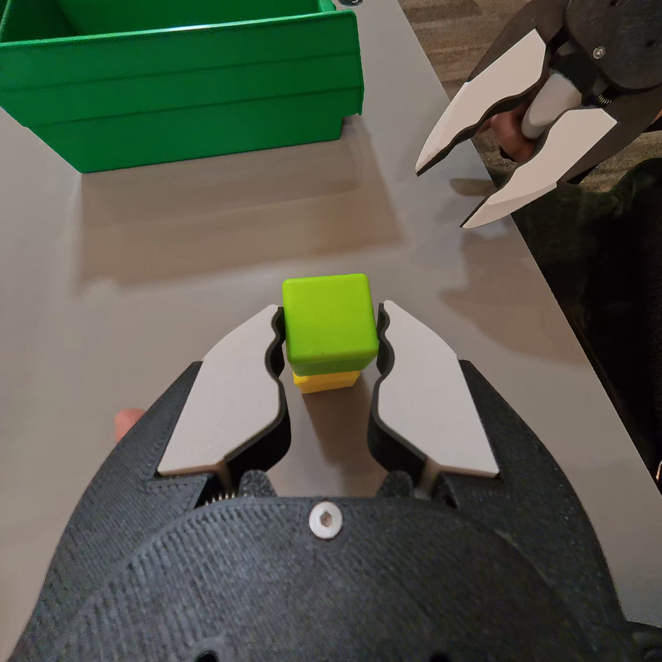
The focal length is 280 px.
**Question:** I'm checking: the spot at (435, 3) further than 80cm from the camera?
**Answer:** yes

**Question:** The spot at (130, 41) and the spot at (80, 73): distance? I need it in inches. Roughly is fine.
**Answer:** My estimate is 2in.

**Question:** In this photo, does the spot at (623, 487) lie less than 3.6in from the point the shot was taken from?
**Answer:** no

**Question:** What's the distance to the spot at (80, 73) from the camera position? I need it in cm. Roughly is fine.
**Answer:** It's roughly 20cm from the lens.

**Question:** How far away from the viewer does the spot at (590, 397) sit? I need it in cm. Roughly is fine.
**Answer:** 21cm from the camera.

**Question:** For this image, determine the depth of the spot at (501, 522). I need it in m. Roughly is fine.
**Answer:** 0.05m from the camera.

